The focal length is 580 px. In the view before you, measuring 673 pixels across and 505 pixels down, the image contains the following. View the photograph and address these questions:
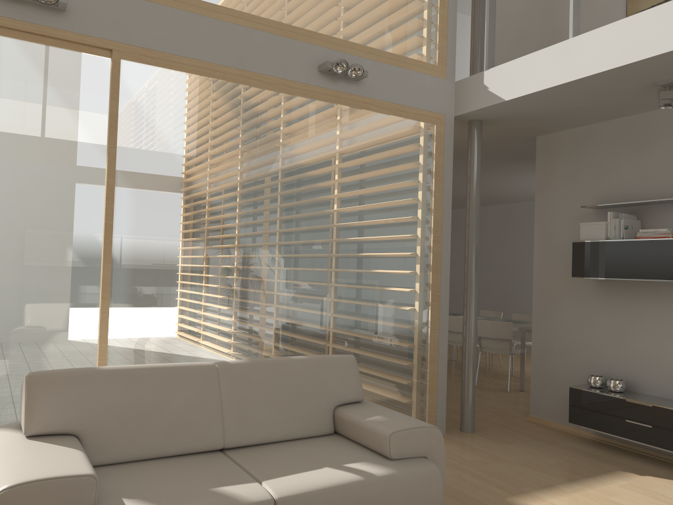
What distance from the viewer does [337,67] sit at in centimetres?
428

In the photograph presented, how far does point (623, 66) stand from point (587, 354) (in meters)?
2.48

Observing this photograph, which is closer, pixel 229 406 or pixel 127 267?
pixel 229 406

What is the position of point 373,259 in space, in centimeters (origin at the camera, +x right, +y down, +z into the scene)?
(29, 5, 455)

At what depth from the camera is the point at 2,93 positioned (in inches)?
129

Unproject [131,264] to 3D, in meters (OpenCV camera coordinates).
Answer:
(-1.27, 0.07, 3.60)

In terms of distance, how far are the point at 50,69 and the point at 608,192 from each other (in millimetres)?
4292

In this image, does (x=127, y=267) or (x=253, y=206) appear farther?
(x=253, y=206)

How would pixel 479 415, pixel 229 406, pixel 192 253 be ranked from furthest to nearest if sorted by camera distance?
pixel 479 415 → pixel 192 253 → pixel 229 406

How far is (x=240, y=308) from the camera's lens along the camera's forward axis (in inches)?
156

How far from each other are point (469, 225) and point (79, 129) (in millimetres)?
3151

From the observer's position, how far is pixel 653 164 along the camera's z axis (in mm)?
4605

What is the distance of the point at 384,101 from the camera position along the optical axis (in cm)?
461

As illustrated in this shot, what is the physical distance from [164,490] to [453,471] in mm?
2262

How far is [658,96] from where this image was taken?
13.0ft

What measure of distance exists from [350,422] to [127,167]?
204 centimetres

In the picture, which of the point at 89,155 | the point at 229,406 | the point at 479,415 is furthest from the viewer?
the point at 479,415

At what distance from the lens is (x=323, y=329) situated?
170 inches

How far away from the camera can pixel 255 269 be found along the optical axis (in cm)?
403

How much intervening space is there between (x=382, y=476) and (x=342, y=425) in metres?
0.57

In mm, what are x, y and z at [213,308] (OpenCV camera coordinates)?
(-815, 374, 3875)

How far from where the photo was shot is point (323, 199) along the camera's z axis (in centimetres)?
432

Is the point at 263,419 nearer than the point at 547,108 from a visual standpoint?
Yes
